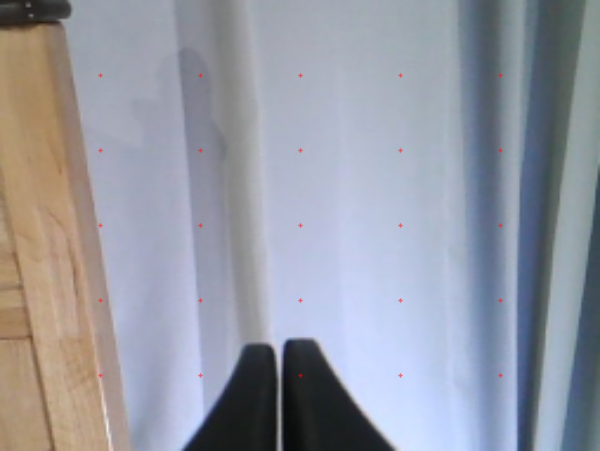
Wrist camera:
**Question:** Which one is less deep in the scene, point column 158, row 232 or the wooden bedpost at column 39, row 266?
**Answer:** The wooden bedpost at column 39, row 266

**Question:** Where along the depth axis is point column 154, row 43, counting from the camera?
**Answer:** 28.0 inches

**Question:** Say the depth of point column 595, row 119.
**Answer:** 31.0 inches

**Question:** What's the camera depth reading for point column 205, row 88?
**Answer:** 28.4 inches

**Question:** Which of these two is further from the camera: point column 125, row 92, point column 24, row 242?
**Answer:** Point column 125, row 92

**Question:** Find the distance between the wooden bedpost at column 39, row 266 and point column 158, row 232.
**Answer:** 6.9 inches

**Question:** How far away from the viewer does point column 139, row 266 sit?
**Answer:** 30.5 inches

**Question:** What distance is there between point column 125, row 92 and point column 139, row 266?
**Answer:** 8.0 inches

